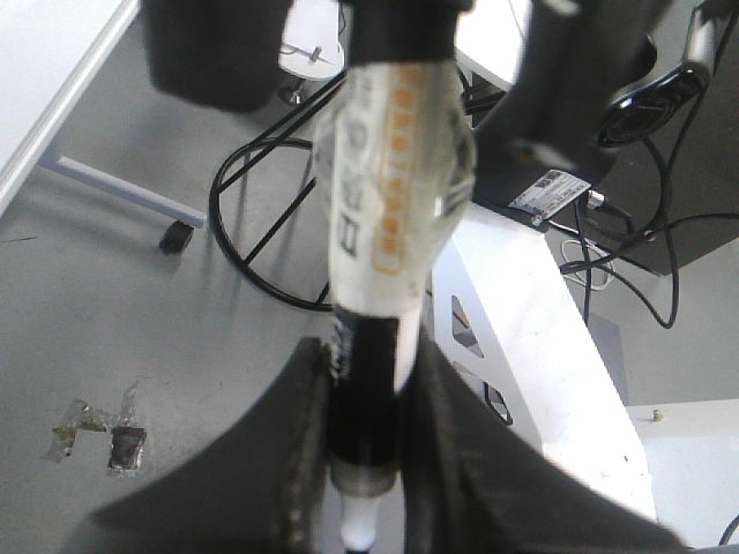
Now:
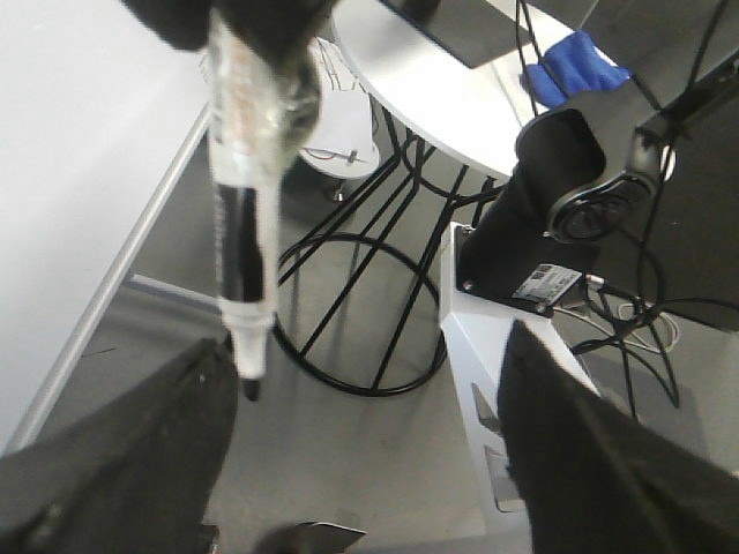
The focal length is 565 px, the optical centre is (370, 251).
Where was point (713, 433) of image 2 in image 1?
[634, 369]
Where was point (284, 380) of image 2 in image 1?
[225, 286]
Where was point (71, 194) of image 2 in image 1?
out of view
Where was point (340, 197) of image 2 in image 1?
[297, 100]
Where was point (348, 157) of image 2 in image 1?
[310, 55]
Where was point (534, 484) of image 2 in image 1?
on the gripper
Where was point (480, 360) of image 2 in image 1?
[468, 271]
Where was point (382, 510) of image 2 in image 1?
hidden
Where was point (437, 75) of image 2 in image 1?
out of view
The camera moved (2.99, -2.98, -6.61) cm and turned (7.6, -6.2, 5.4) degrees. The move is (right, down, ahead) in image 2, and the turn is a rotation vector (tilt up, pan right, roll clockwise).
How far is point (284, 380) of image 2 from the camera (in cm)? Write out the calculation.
In image 1: (225, 286)
Lens distortion: small
With the camera's turn undone = (225, 286) rotated by (-7.6, 6.2, -5.4) degrees = (294, 371)
Shift in x = 294 - 284 = 10 px
Pixels from centre = 294 - 370 = -76 px
Depth = (focal length * move right - pixels from centre * move ahead) / shift = (565 * 2.99 - (-76) * (-6.61)) / 10 = (1689.35 - 502.36) / 10 = 1186.99 / 10 = 118.7 cm
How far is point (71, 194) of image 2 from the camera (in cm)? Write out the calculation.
In image 1: out of view, so can't triangulate
Estimated depth ≈ 43.3 cm
